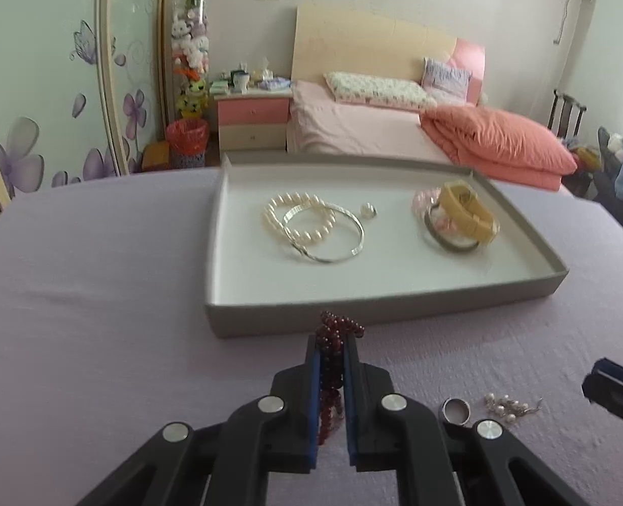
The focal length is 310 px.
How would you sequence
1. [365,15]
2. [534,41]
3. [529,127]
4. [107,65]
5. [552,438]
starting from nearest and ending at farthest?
[552,438] < [107,65] < [529,127] < [365,15] < [534,41]

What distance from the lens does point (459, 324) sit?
22.3 cm

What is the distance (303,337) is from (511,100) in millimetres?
3065

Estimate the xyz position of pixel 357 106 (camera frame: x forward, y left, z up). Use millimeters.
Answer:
(1601, -249, 832)

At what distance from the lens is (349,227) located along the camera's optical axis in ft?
0.98

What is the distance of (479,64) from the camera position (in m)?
1.87

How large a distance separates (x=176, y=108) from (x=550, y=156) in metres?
2.17

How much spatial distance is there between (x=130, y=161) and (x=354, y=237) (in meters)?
1.53

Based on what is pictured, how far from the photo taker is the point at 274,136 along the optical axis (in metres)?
1.86

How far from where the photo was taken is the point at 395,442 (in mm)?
61

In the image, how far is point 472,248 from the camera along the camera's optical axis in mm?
284

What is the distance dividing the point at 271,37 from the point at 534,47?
7.565 feet

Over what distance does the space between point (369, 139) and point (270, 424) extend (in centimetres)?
133.6

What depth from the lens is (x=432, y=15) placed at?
1.66 m

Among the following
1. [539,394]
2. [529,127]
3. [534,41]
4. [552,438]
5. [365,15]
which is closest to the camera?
[552,438]

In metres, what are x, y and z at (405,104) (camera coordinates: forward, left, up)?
(1.644, -0.544, 0.898)

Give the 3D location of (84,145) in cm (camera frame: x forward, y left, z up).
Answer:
(92.2, 89.9, 43.3)

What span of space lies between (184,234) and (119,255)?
0.217 feet

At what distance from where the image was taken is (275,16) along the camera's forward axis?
1601 mm

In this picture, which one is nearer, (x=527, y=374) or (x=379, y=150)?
(x=527, y=374)

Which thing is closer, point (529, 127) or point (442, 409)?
point (442, 409)

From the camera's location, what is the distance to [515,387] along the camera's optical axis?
0.592ft

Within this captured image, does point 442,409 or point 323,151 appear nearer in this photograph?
point 442,409
